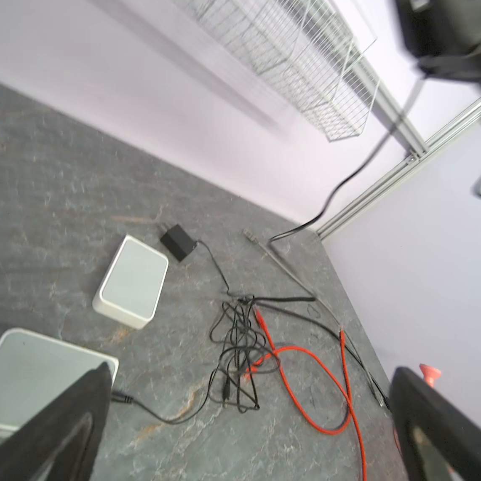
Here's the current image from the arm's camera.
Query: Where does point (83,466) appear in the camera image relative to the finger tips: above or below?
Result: Below.
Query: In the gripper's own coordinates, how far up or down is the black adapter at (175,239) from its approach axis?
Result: Down 5.4 inches.
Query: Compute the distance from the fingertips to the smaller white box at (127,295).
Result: 11.4 inches.
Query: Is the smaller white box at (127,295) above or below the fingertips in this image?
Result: Above.
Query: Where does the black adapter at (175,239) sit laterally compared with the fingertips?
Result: Left 4.1 inches.
